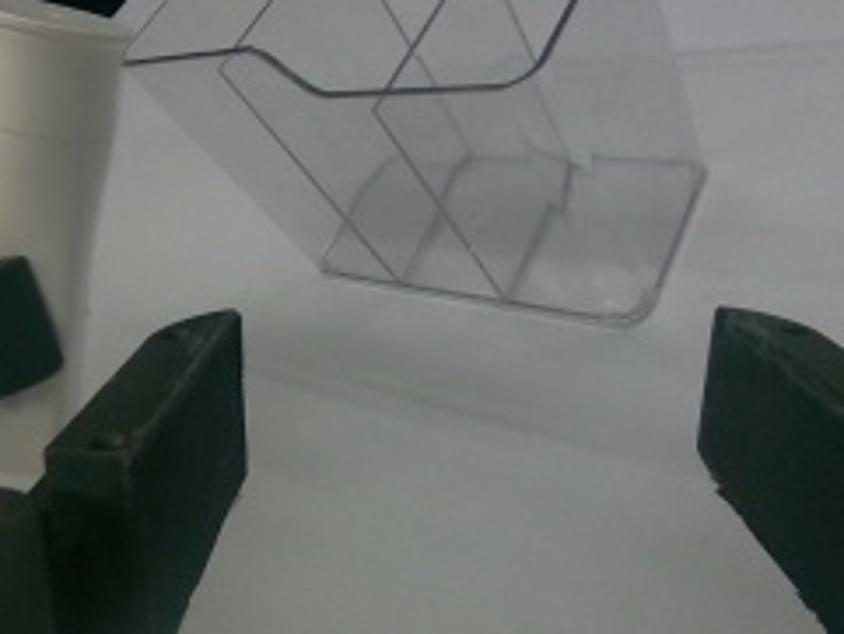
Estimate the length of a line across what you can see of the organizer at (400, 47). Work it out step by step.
True span ~ 14.0 cm
Opposite edges: (166, 110), (688, 110)
Span in the image = 688 - 166 = 522 px
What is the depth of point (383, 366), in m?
0.239
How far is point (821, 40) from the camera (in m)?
0.225
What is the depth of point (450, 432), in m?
0.212
